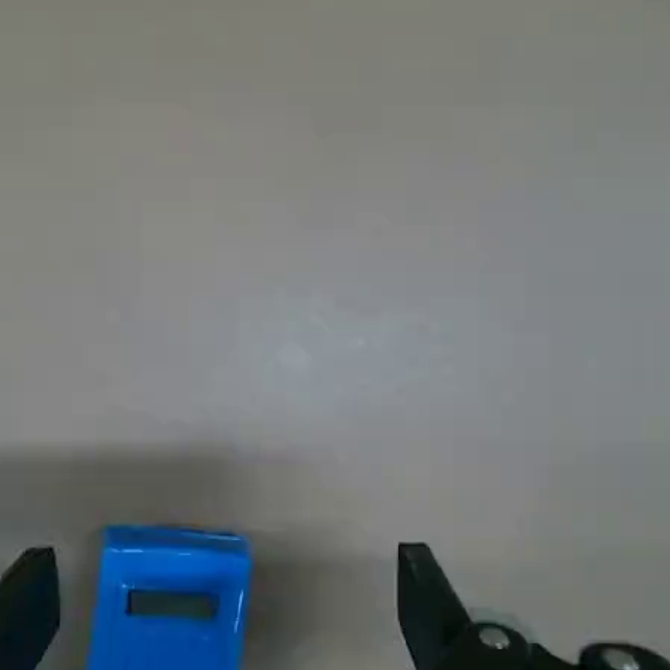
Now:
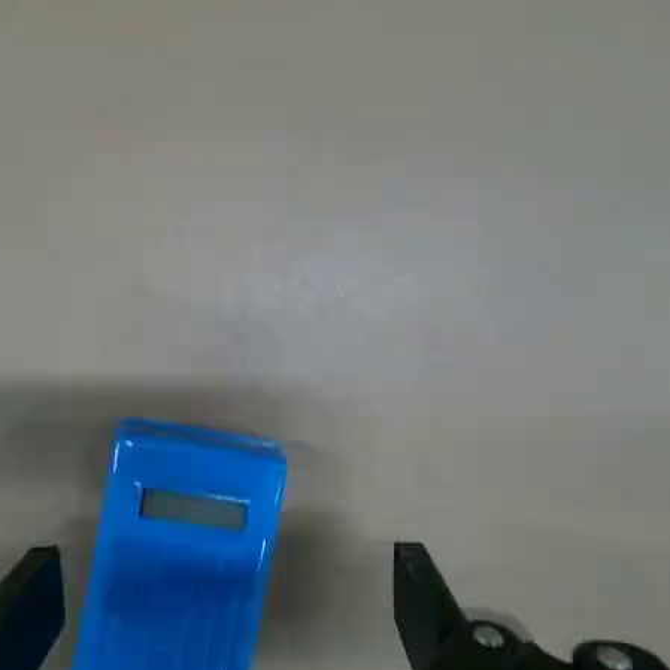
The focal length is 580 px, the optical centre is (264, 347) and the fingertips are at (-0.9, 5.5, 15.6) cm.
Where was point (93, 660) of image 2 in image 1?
out of view
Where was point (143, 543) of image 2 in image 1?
[129, 634]
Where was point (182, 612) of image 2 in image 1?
out of view
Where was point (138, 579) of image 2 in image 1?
[125, 661]
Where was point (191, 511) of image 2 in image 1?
[170, 604]
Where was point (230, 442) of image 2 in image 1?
[201, 542]
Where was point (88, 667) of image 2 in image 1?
out of view
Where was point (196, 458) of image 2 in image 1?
[172, 559]
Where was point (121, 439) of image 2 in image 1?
[108, 547]
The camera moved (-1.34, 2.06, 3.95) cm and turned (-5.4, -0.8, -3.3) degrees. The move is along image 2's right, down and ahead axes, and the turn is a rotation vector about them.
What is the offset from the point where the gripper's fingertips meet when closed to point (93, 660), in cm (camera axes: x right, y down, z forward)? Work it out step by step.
In image 1: out of view, so can't triangulate
Depth ≈ 16.6 cm
Right of the camera ≈ -5.0 cm
Down from the camera ≈ 9.1 cm
Offset = (right, down, depth) - fingertips = (-5.0, 9.1, 16.6) - (-0.9, 5.5, 15.6) = (-4.1, 3.6, 1.0) cm
If I closed now, would that point be between the fingertips? no
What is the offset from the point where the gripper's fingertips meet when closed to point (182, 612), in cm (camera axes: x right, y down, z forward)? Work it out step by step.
In image 1: out of view, so can't triangulate
Depth ≈ 16.7 cm
Right of the camera = (x - centre x) × depth / focal length = (182 - 264) × 16.7 / 580 = -2.4 cm
Down from the camera = (y - centre y) × depth / focal length = (612 - 347) × 16.7 / 580 = 7.6 cm
Offset = (right, down, depth) - fingertips = (-2.4, 7.6, 16.7) - (-0.9, 5.5, 15.6) = (-1.5, 2.1, 1.1) cm
If I closed now, would that point be between the fingertips? no
